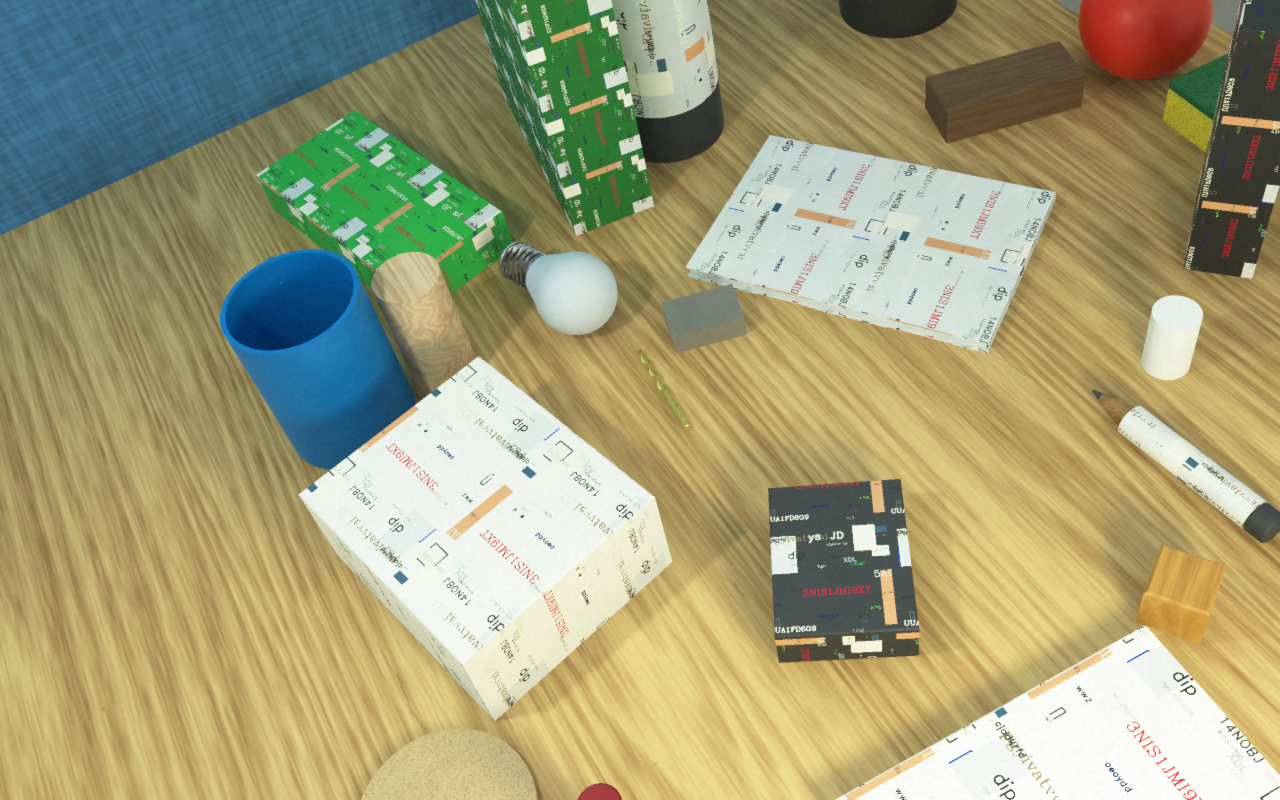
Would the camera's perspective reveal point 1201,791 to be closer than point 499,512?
Yes

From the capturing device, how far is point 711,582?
26.72 inches

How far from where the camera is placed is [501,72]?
36.38 inches

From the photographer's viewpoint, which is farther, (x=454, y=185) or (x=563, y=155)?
(x=454, y=185)

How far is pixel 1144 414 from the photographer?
2.229 feet

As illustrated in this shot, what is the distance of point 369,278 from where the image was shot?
850mm

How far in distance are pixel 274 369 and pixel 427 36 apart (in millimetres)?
445

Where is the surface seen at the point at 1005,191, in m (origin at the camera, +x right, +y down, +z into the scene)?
(0.232, -0.133, 0.812)

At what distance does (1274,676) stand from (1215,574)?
0.05 metres

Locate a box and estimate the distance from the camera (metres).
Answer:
(490, 532), 0.644 metres

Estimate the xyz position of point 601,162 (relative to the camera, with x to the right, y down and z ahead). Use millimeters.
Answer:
(-25, -154, 827)

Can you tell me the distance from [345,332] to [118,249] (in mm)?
332

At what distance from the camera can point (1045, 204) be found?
80.0cm

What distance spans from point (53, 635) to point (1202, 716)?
0.61 meters

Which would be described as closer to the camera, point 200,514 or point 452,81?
point 200,514

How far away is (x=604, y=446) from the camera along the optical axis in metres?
0.75

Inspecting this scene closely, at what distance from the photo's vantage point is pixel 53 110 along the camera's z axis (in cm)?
92.9

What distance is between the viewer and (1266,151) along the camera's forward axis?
67.8cm
